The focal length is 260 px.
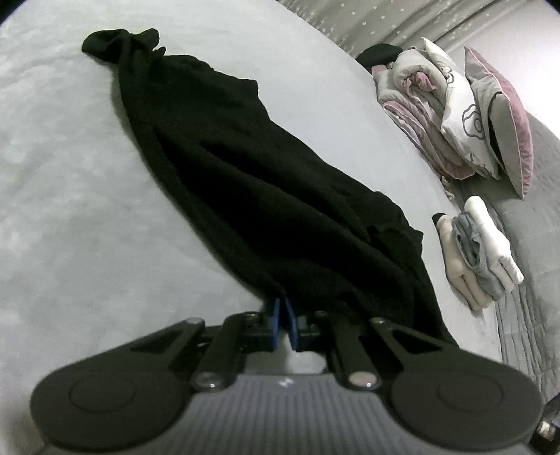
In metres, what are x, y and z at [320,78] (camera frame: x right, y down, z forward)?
(0.069, -0.341, 0.466)

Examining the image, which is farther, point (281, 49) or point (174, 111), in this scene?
point (281, 49)

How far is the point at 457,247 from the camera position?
431mm

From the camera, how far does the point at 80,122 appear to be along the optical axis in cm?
11.7

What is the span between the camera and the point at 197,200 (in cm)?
15.1

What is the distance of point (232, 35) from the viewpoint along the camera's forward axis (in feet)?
1.046

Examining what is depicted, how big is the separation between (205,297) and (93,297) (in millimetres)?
61

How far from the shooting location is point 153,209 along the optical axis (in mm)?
135

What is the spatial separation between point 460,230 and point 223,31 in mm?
574

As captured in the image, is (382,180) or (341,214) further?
(382,180)

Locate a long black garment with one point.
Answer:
(251,175)

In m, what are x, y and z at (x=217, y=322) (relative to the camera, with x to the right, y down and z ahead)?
(-0.037, 0.044, 0.132)

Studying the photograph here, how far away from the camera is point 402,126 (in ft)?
2.625

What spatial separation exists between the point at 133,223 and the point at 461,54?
2.687 meters

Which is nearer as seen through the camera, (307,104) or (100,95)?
(100,95)

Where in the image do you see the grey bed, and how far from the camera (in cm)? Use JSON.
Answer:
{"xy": [70, 209], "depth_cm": 10.0}

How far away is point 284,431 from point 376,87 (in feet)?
4.130

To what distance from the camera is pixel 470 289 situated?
0.435 meters

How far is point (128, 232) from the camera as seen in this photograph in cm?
12.0
